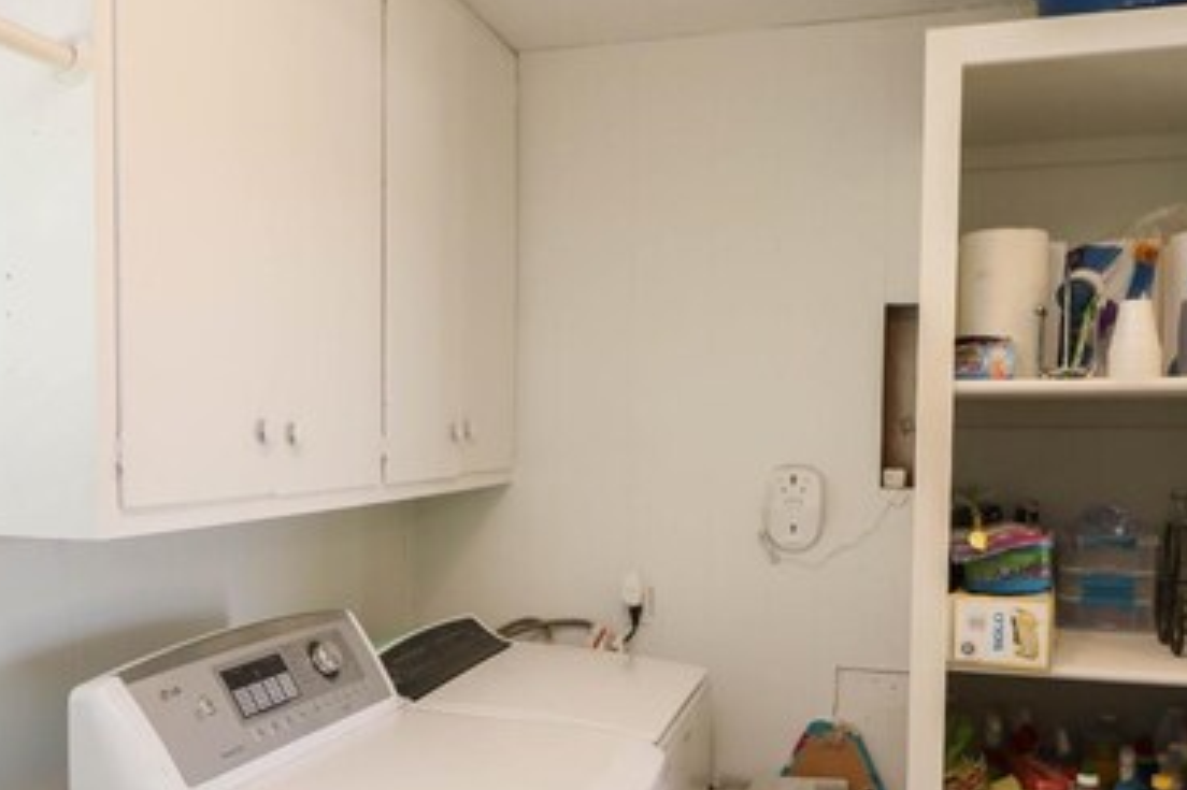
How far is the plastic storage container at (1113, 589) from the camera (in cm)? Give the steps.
Endpoints: (1057, 581), (1155, 581)
Actual size ~ 17.8 cm
Size in the image = 1155 - 1057 = 98 px
Focal length ~ 1050 px
Depth = focal length * actual size / size in the image = 1050 * 17.8 / 98 = 190.7 cm
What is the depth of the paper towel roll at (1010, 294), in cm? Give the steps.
Endpoints: (1018, 227), (1014, 376)
Actual size ~ 24.9 cm
Size in the image = sqrt((1018 - 1014)**2 + (376 - 227)**2) = 149 px
Depth = focal length * actual size / size in the image = 1050 * 24.9 / 149 = 175.5 cm
